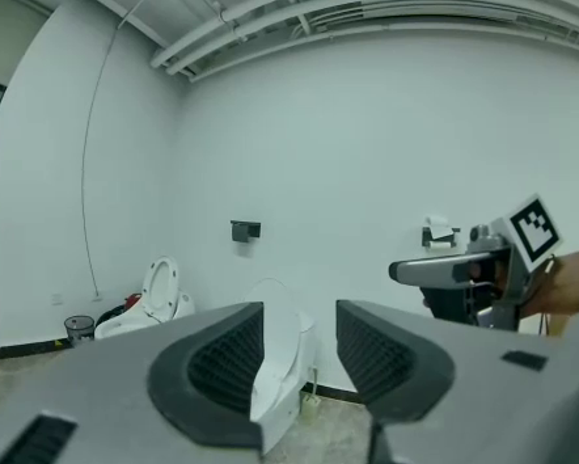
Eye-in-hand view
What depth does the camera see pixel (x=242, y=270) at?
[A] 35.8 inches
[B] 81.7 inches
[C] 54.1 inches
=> [C]
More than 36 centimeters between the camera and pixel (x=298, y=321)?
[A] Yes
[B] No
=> [A]
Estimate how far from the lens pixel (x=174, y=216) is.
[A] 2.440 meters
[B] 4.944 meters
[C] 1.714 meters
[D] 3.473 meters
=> [C]
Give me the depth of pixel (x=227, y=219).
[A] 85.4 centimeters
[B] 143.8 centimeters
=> [B]
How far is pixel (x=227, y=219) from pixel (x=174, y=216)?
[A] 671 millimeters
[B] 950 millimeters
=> [A]
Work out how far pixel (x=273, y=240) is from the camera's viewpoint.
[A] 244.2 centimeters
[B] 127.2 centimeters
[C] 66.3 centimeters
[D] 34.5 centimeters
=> [B]
